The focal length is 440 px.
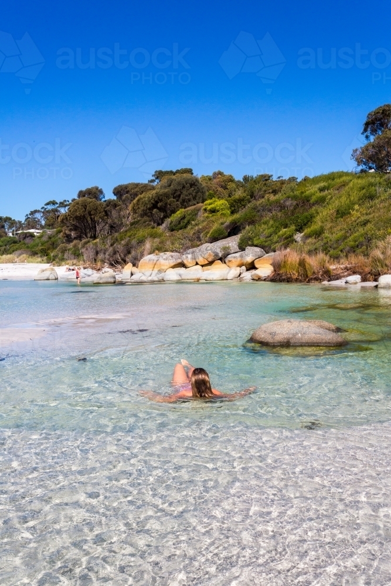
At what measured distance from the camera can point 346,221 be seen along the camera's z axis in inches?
966

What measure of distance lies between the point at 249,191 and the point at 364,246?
2189 centimetres

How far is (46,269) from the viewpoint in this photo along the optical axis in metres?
33.6

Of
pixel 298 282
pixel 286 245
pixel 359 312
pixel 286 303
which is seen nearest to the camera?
pixel 359 312

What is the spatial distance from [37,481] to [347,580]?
1876 mm

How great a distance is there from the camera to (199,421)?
3.79 metres

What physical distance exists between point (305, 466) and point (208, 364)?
9.47 ft

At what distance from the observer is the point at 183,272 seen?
2709 cm

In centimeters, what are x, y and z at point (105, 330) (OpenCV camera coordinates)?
(-171, 72, 843)

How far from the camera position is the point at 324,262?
1980 cm

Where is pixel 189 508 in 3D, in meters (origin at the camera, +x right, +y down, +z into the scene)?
(-0.03, 1.21, 2.47)

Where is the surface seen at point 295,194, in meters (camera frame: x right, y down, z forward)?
(7.33, -7.22, 32.25)

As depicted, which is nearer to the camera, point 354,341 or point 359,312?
point 354,341

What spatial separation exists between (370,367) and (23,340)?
555 cm

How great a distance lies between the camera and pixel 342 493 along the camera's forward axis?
2.59 metres

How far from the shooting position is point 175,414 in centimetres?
398

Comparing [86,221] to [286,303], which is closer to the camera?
[286,303]

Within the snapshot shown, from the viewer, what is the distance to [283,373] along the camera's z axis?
5188mm

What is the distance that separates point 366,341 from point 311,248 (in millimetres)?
16992

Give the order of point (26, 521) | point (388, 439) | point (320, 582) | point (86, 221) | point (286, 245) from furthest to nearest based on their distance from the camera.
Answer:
1. point (86, 221)
2. point (286, 245)
3. point (388, 439)
4. point (26, 521)
5. point (320, 582)

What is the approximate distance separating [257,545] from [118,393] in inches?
107

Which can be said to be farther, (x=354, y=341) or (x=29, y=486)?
(x=354, y=341)

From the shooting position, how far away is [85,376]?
17.3ft
